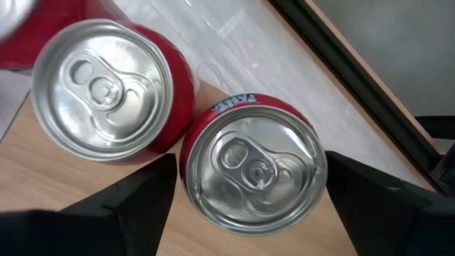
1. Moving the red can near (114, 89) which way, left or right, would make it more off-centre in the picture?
Left.
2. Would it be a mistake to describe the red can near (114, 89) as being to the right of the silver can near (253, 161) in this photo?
Yes.
